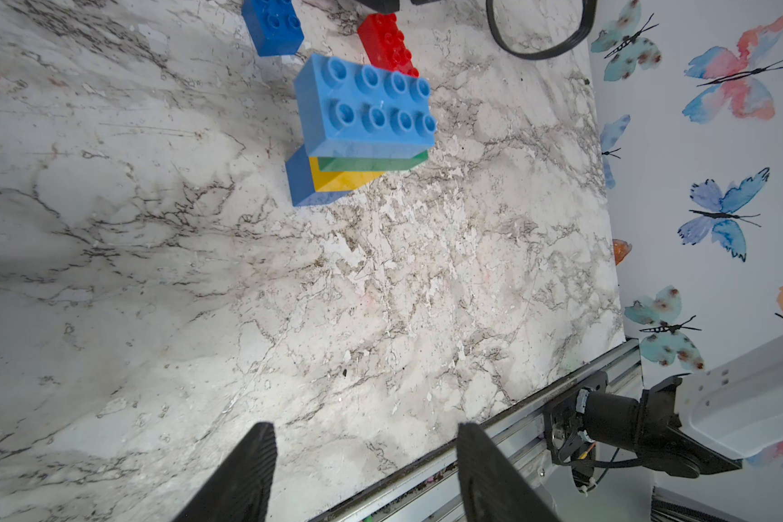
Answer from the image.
**Question:** Assuming the fingertips can cover 0.1 m in a straight line, is the green brick at column 385, row 166 close enough for them to reach?
A. Yes
B. No
**Answer:** B

**Question:** Given a maximum fingertip travel of 0.3 m, is the light-blue studded plastic brick at column 364, row 107 out of reach of the gripper?
A. Yes
B. No
**Answer:** B

